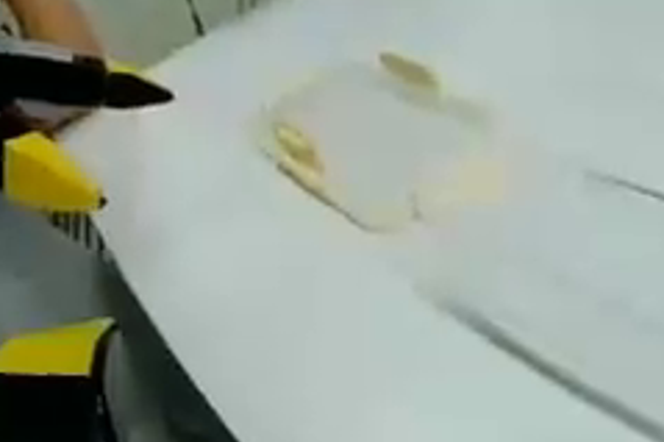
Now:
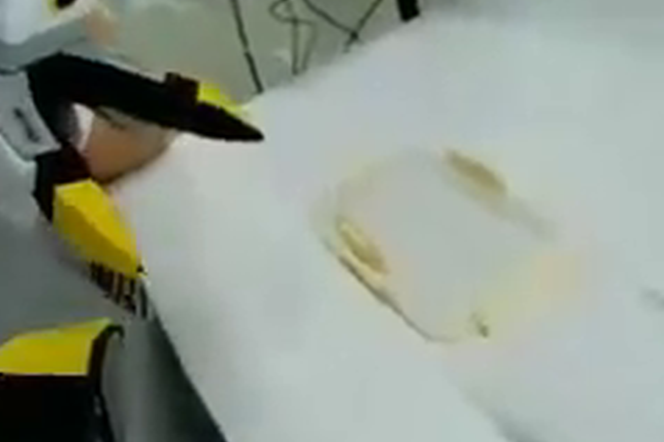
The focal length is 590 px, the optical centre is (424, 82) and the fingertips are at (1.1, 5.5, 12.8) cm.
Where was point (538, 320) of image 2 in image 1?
[475, 205]
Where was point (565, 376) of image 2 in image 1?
[505, 253]
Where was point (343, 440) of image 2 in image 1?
[282, 334]
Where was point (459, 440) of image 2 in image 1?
[399, 322]
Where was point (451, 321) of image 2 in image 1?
[388, 211]
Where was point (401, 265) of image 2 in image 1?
[336, 164]
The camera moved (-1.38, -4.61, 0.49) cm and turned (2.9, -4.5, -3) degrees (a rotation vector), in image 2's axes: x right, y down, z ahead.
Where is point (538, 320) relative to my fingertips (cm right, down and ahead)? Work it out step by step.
Same point in image 1: (475, 205)
Lens distortion: too large to triangulate
Depth ≈ 29.3 cm
Right of the camera ≈ 6.0 cm
Down from the camera ≈ 12.7 cm
Offset = (right, down, depth) - fingertips = (6.0, 12.7, 29.3) - (1.1, 5.5, 12.8) = (4.9, 7.2, 16.5) cm
Between the fingers? no
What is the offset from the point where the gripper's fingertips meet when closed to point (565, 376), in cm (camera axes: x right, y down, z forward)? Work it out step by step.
Same point in image 1: (505, 253)
Lens distortion: too large to triangulate
Depth ≈ 25.5 cm
Right of the camera ≈ 6.8 cm
Down from the camera ≈ 14.3 cm
Offset = (right, down, depth) - fingertips = (6.8, 14.3, 25.5) - (1.1, 5.5, 12.8) = (5.7, 8.8, 12.7) cm
Between the fingers? no
